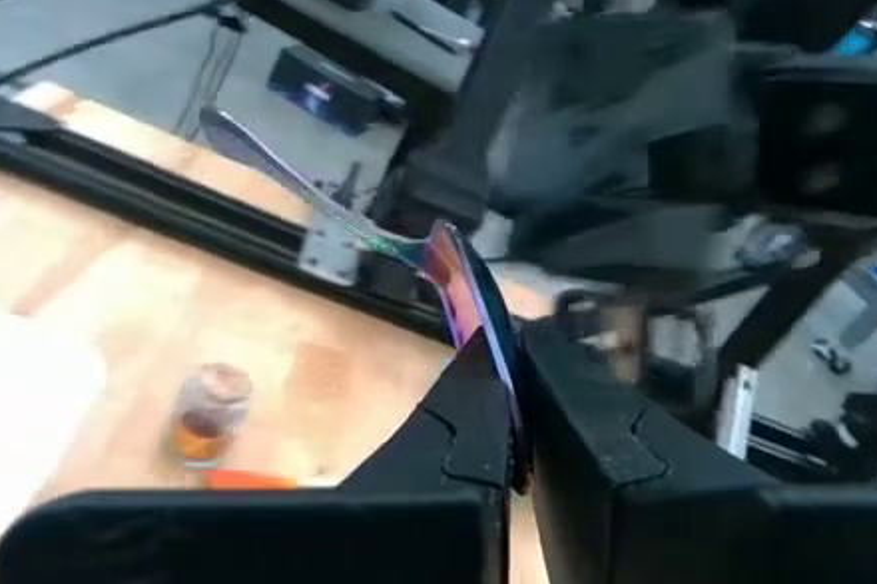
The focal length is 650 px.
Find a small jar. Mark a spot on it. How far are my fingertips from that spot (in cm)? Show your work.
Where the fingertips would meet: at (505, 346), depth: about 11.0 cm
Small jar: at (212, 405), depth: about 36.9 cm
Forward = object depth - fingertip depth = 36.9 - 11.0 = 25.9 cm
Right of the fingertips: about -14.4 cm
Down from the fingertips: about 7.9 cm
Straight-line distance = sqrt(forward^2 + right^2 + down^2) = sqrt(25.9^2 + (-14.4)^2 + 7.9^2) = 30.7 cm
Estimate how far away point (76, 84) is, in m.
2.346
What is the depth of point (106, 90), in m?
2.421
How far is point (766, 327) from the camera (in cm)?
63.3
